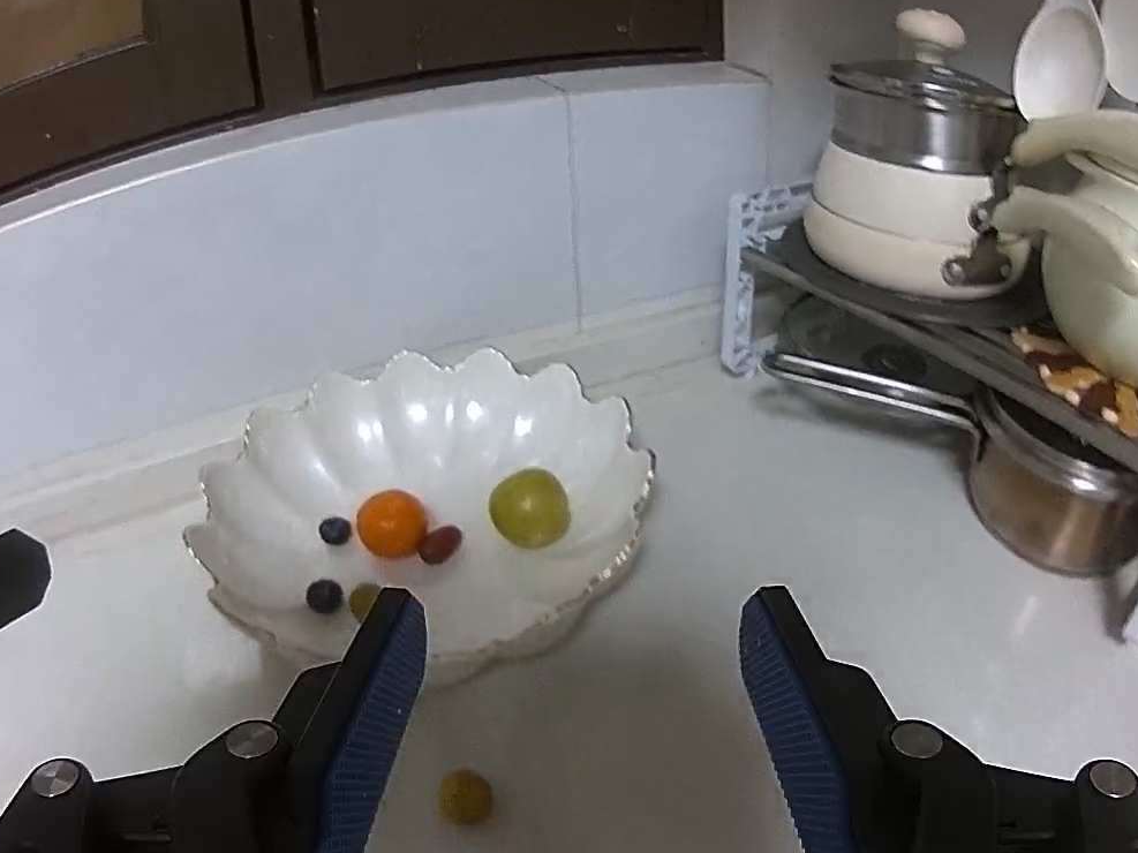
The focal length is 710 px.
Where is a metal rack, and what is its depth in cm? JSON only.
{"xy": [974, 342], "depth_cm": 39.6}
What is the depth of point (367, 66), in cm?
47.2
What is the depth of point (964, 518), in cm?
44.8
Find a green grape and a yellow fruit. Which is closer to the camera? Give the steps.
Green grape: at (529, 506), depth ≈ 41.9 cm
Yellow fruit: at (466, 797), depth ≈ 28.5 cm
Depths: 28.5 < 41.9
Closer to the camera: yellow fruit
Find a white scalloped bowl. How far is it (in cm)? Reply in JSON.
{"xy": [273, 472], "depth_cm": 46.0}
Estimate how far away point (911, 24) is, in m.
0.39
